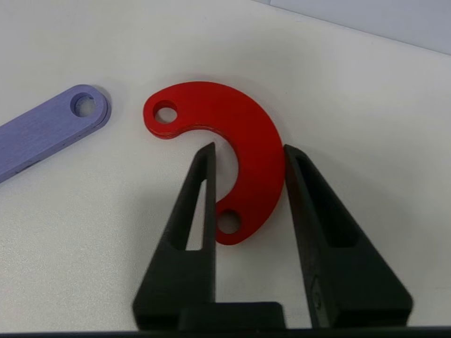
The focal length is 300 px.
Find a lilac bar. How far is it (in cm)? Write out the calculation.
Location: (14, 145)
Opposite edges: (2, 125), (25, 169)
Size in pixels = √((25 − 2)² + (169 − 125)²) = 50 px
Actual size ≈ 2.0 cm
Depth = focal length × actual size / size in pixels = 300 × 2.0 / 50 = 12.0 cm
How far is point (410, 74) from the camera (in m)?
0.139
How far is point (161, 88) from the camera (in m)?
0.135
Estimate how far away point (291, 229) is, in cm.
12.6
